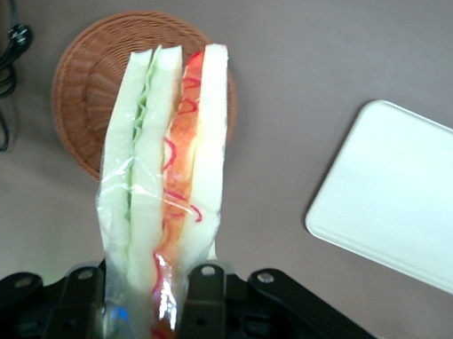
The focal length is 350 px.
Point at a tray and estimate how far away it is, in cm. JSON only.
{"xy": [404, 197], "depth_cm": 59.8}
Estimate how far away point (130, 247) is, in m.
0.12
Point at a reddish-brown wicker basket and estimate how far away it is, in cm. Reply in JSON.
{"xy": [88, 94], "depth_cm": 58.9}
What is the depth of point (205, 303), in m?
0.09
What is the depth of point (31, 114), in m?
0.62
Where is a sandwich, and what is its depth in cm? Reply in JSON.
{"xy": [168, 170], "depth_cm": 13.3}
